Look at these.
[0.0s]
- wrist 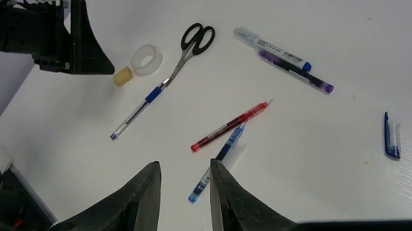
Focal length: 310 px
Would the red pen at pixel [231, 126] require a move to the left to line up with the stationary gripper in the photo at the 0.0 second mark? Yes
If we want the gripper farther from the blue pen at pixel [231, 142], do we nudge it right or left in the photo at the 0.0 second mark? Left
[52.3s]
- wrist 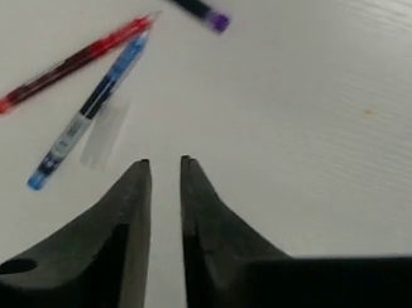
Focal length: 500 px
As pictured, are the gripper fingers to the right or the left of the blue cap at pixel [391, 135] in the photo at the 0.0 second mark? Left
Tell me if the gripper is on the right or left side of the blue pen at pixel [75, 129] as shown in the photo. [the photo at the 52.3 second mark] Right
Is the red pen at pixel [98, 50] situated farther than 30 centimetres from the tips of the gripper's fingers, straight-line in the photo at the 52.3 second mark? No
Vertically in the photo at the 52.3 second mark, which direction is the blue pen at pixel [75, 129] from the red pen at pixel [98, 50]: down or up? Down
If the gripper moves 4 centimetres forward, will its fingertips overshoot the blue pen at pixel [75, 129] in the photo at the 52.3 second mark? No
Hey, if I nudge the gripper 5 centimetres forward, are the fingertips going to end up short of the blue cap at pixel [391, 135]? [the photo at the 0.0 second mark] Yes
